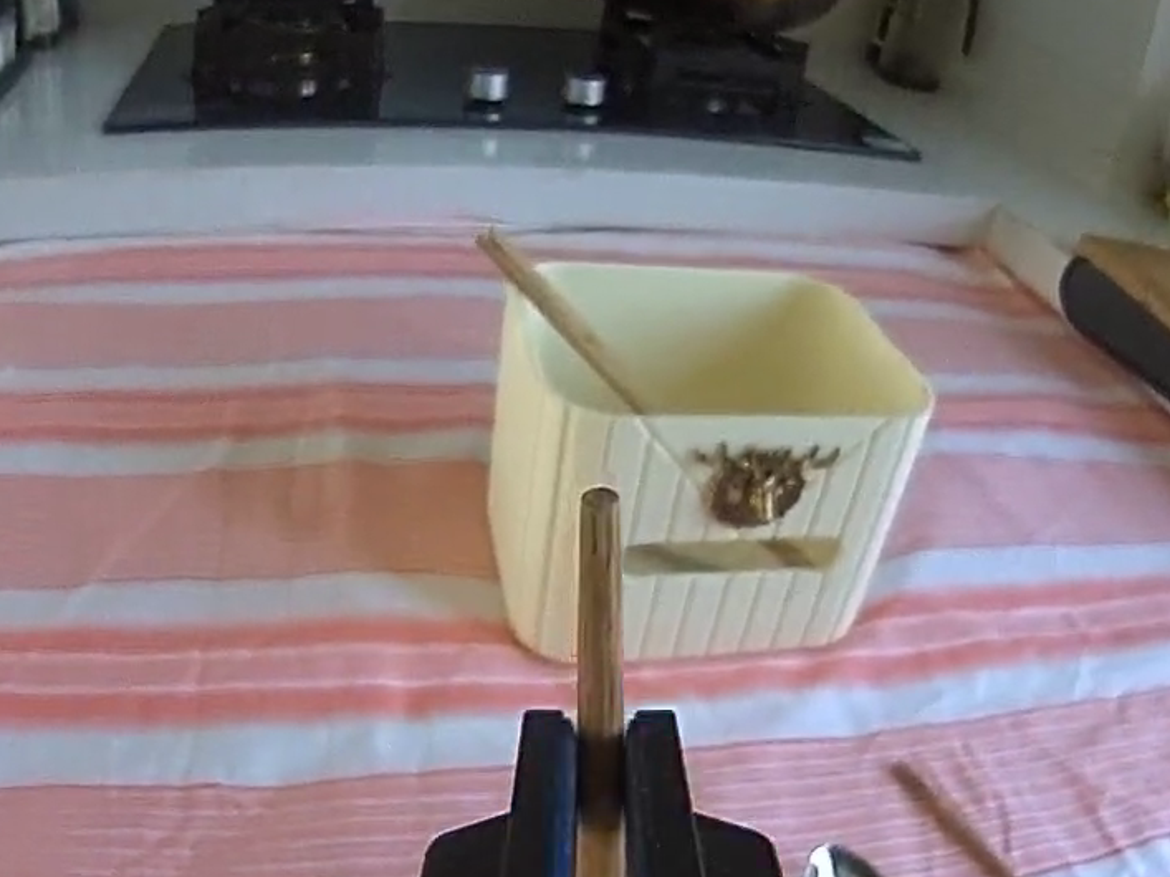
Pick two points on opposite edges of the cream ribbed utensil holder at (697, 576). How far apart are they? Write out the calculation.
Physical size ≈ 18.0 cm
Opposite edges: (708, 267), (711, 658)
Apparent size = sqrt((711 - 708)^2 + (658 - 267)^2) = 391 px
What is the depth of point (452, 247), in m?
0.741
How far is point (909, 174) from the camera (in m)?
0.894
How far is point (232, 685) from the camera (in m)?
0.383
